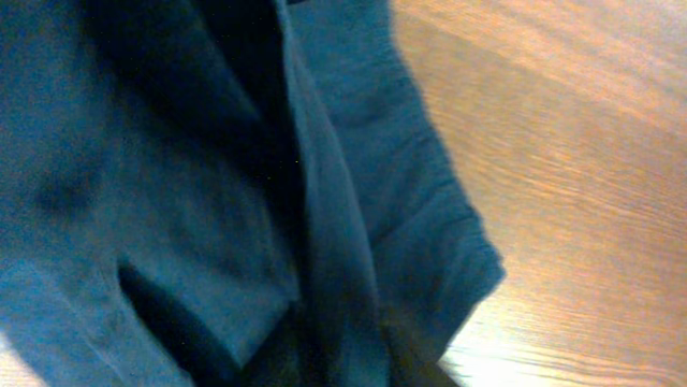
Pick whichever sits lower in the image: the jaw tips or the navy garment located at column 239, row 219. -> The jaw tips
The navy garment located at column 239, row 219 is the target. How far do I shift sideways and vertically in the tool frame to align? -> Left by 2.5in, then down by 1.5in
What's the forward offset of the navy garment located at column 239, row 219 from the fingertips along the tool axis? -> Roughly 4.6in
